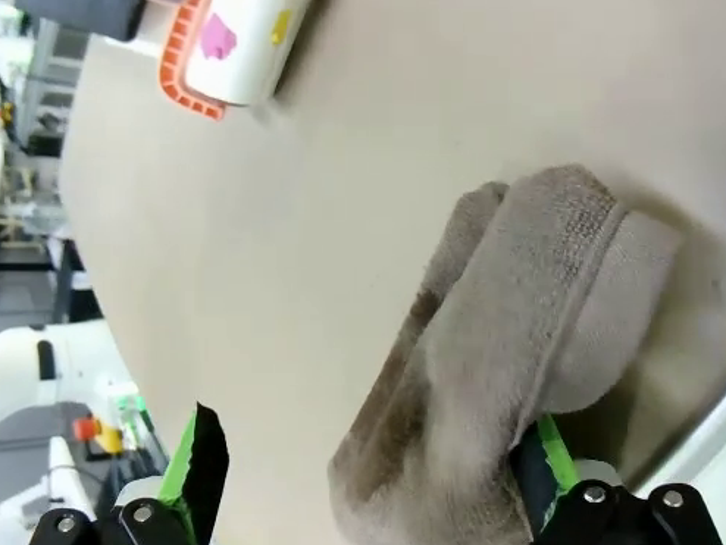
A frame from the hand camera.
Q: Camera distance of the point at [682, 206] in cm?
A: Approximately 16.4 cm
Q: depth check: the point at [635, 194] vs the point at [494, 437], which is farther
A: The point at [635, 194]
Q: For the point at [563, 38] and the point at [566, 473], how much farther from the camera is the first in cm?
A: Approximately 8.6 cm
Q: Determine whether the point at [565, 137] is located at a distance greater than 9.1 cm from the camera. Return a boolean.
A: True
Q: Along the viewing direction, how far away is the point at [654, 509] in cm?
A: Approximately 9.1 cm
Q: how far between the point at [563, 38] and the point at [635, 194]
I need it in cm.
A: Approximately 7.1 cm
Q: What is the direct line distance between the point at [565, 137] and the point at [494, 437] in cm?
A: Approximately 12.6 cm
